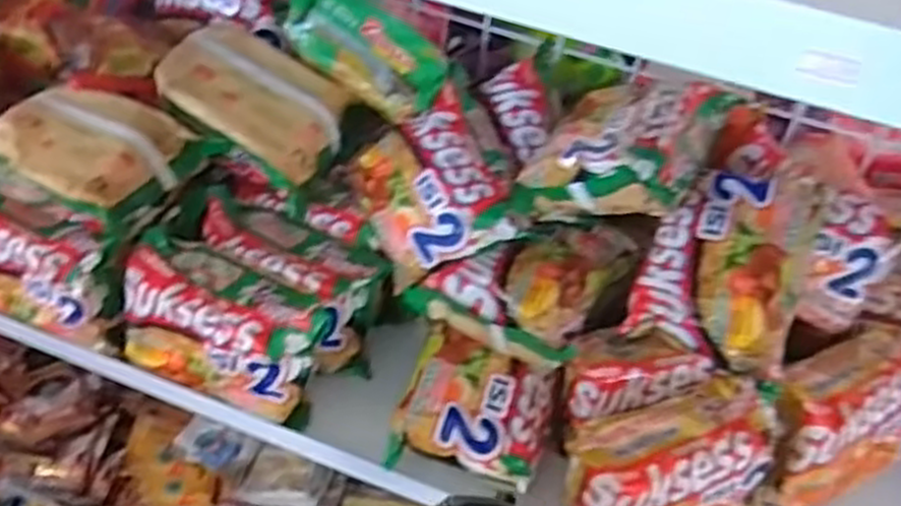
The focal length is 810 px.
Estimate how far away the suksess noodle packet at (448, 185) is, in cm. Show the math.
Endpoints: (442, 83), (514, 238)
Physical size ≈ 12.7 cm
Size in pixels = √((514 - 442)² + (238 - 83)²) = 171 px
Depth = focal length · physical size / size in pixels = 810 · 12.7 / 171 = 60.2 cm
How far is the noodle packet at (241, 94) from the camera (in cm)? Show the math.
Endpoints: (172, 47), (339, 147)
Physical size ≈ 14.9 cm
Size in pixels = √((339 - 172)² + (147 - 47)²) = 195 px
Depth = focal length · physical size / size in pixels = 810 · 14.9 / 195 = 61.9 cm
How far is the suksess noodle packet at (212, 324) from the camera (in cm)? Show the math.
Endpoints: (123, 285), (313, 366)
Physical size ≈ 14.8 cm
Size in pixels = √((313 - 123)² + (366 - 285)²) = 207 px
Depth = focal length · physical size / size in pixels = 810 · 14.8 / 207 = 57.9 cm
